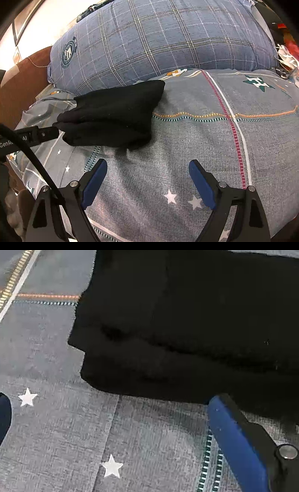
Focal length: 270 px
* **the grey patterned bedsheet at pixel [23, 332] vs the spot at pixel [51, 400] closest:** The spot at pixel [51, 400]
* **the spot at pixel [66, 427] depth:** 203 millimeters
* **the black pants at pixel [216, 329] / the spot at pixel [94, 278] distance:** 97 millimeters
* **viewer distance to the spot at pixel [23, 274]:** 281 millimeters
